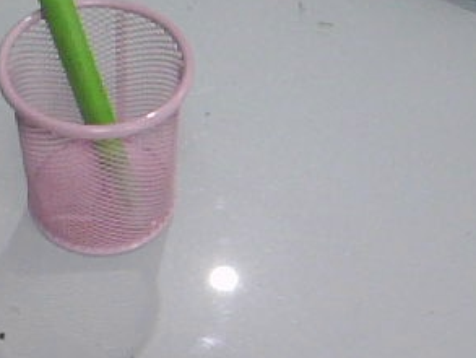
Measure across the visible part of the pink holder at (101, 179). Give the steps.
True span ≈ 7.6 cm
Opposite edges: (21, 145), (179, 107)
Span in the image = √((179 - 21)² + (145 - 107)²) = 163 px
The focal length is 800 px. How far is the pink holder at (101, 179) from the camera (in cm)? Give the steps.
Depth = focal length × true span / span in the image = 800 × 7.6 / 163 = 37.3 cm
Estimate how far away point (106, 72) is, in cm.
41.4
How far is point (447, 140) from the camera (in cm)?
48.1
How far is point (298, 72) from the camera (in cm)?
50.8
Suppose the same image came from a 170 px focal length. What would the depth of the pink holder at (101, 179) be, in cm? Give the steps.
Depth = focal length × true span / span in the image = 170 × 7.6 / 163 = 7.9 cm
